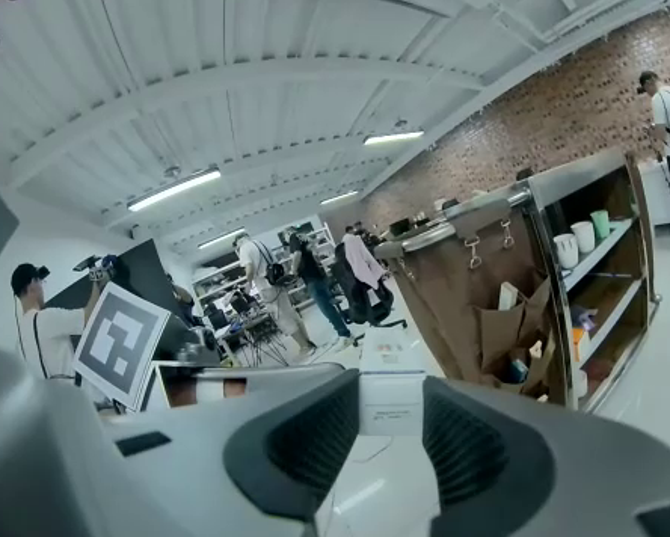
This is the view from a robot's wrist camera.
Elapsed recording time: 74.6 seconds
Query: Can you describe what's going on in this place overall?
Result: This is a wide, distorted view of a busy indoor workspace with a white ribbed ceiling, bright strip lights and a brick wall. Several people are standing around, some near cluttered tables and shelves. On the right is a shelf unit with cups on it and a brown fabric organizer hanging from its side.
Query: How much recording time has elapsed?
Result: The elapsed recording time is 74.6 seconds.
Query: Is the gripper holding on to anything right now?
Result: Yes, it seems to have a small white box with some printing on it between its two dark fingers.
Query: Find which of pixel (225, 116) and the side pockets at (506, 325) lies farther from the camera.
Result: Pixel (225, 116).
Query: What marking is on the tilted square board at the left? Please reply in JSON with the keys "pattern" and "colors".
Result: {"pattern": "blocky square marker, like a fiducial tag", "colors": ["gray", "white"]}
